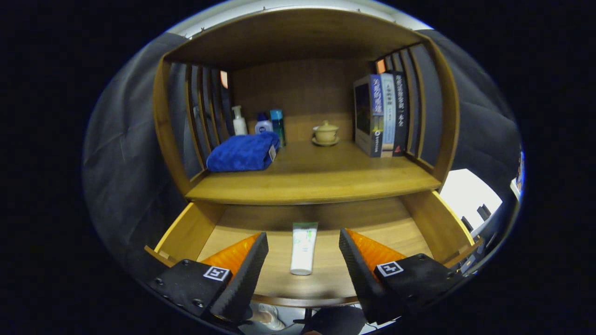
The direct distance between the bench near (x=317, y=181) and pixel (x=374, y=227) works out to 7.1 inches.
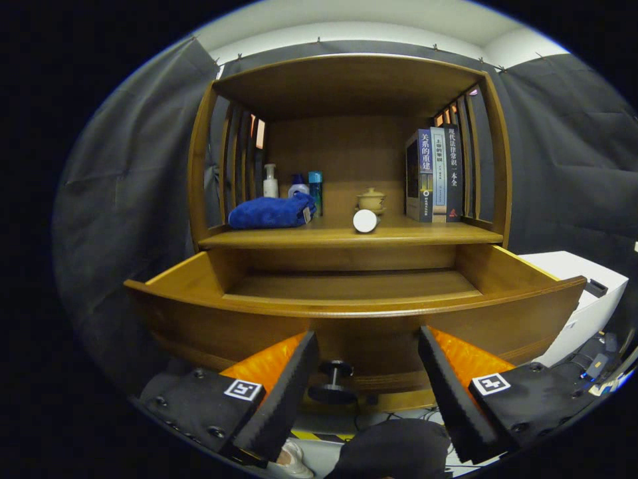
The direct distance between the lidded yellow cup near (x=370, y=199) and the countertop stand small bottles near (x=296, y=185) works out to 9.0 inches.
